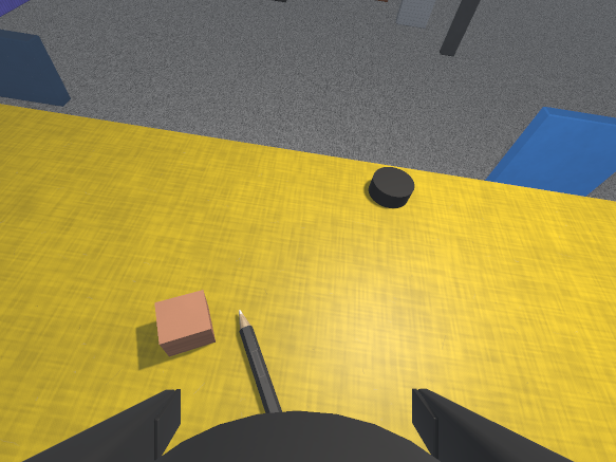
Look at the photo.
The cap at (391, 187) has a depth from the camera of 319 mm.
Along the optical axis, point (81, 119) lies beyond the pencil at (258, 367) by 137 mm.
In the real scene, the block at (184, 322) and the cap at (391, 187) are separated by 224 mm, point to point.
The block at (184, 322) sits 205 mm from the camera.
